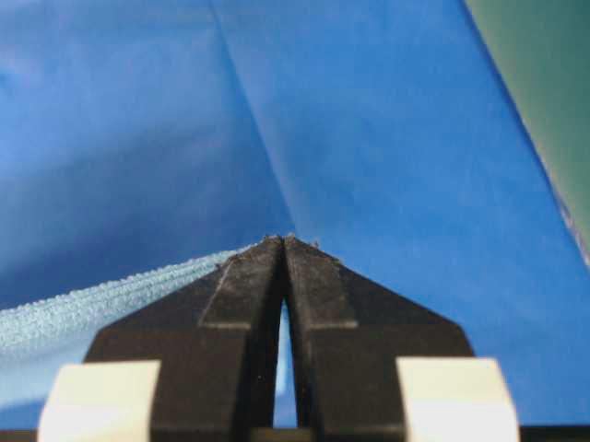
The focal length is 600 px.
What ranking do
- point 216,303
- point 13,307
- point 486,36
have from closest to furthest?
point 216,303, point 13,307, point 486,36

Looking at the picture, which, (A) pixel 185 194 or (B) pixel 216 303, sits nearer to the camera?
(B) pixel 216 303

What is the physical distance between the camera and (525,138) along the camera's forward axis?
0.371 m

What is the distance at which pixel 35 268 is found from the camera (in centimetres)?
31.7

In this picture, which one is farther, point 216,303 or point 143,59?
point 143,59

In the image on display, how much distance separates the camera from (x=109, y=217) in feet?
1.083

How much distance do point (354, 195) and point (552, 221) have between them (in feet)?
0.393

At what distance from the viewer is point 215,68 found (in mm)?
366

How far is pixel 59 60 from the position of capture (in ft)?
1.169

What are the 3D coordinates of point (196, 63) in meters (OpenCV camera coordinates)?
(-0.058, -0.101, 0.366)

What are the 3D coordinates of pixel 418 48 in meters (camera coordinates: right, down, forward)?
(0.081, -0.116, 0.384)

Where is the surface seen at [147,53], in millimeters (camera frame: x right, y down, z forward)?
(-88, -107, 364)

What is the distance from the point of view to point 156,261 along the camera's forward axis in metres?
0.325

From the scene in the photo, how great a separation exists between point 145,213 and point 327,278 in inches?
9.39

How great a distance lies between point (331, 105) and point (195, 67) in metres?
0.086

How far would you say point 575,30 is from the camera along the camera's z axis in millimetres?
399

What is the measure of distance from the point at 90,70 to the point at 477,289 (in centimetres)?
26.0

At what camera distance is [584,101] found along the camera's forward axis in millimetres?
383

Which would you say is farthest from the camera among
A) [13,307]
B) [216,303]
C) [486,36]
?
[486,36]

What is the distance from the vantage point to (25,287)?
313mm

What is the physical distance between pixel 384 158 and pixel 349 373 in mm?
293

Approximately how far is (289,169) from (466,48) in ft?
0.477
